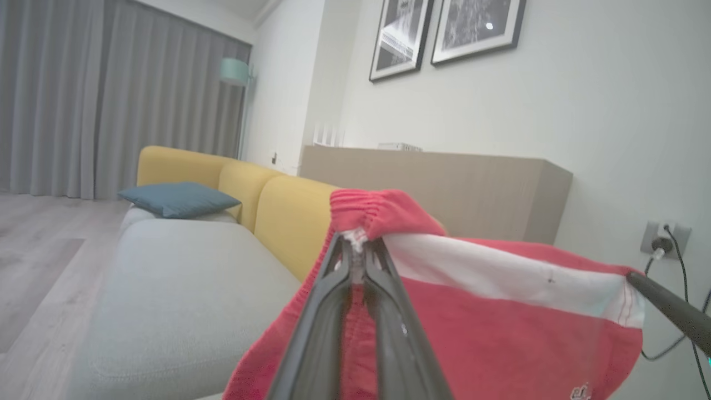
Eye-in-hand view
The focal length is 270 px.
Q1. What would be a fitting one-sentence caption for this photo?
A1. A gripper holds up a piece of clothing in a living room with a sofa.

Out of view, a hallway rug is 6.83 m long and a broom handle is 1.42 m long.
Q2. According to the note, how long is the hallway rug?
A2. The hallway rug is 6.83 m long.

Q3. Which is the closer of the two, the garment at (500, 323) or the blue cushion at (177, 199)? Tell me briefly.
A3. The garment is nearer.

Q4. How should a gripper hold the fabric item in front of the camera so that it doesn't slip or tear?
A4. Pinch it firmly, without pulling hard

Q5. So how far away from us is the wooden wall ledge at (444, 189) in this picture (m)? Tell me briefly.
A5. Depth: 0.95 m.

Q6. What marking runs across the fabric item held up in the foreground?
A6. A broad white stripe runs across the red fabric.

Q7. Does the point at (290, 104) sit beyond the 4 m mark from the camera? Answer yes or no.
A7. No.

